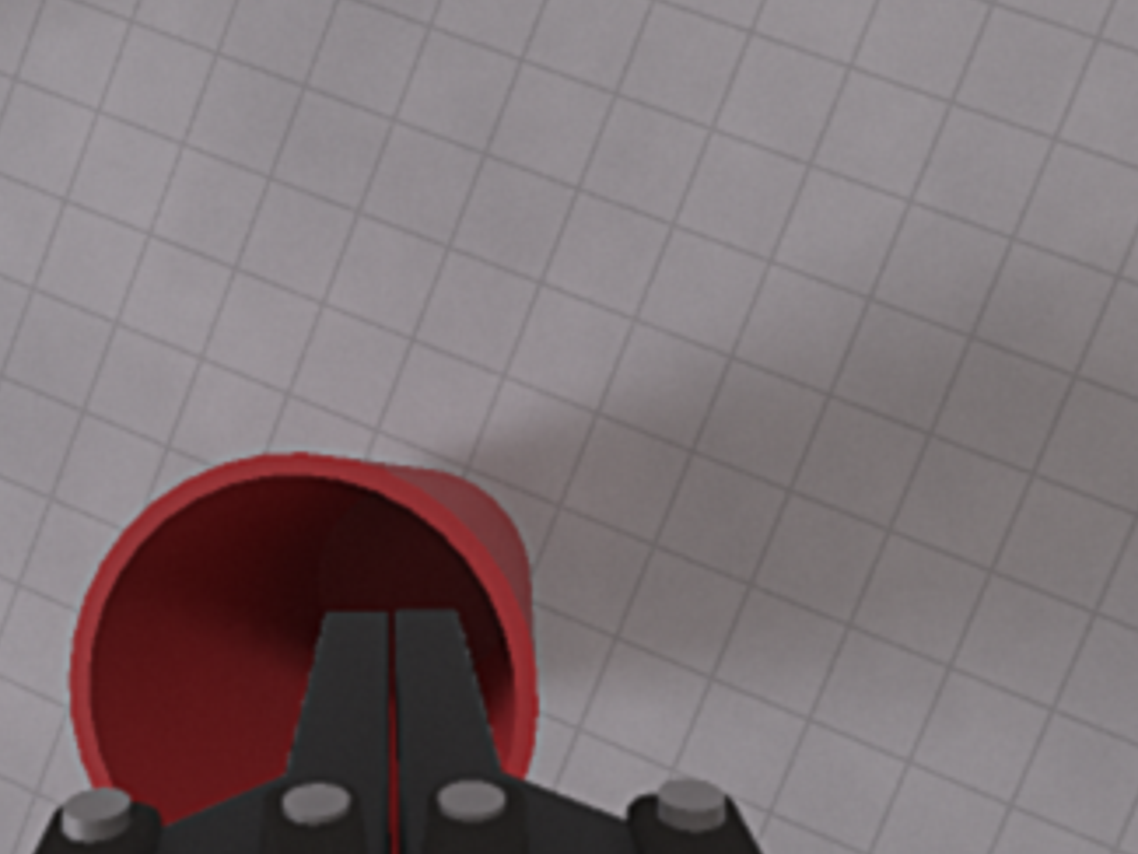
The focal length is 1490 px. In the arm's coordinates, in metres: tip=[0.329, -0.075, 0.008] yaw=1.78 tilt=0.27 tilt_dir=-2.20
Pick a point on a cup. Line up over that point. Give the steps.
Cup: at (253, 607)
Going straight down, the gripper lands at: (501, 571)
Error right in the picture ≈ -0.047 m
Error up in the picture ≈ -0.008 m
Picture right, in the arm's axes = (cos(yaw), sin(yaw)) = (cos(1.78), sin(1.78)) = (-0.208, 0.978)
Picture up, in the arm's axes = (-sin(yaw), cos(yaw)) = (-0.978, -0.208)
Move = error right × picture right + error up × picture up = -0.047 × (-0.208, 0.978) + (-0.008) × (-0.978, -0.208) = (0.018, -0.044) m
New position = tip + move = (0.329, -0.075) + (0.018, -0.044) = (0.347, -0.119) m
Distance to move = √(0.018² + (-0.044)²) = 0.048 m
Lined up before the move (within 0.02 m)? 0.048 ≥ 0.02, so no
